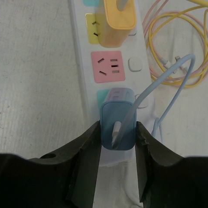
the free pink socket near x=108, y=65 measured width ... 3 centimetres
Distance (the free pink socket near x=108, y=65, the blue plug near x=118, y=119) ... 7 centimetres
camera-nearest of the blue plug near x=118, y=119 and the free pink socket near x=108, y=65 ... the blue plug
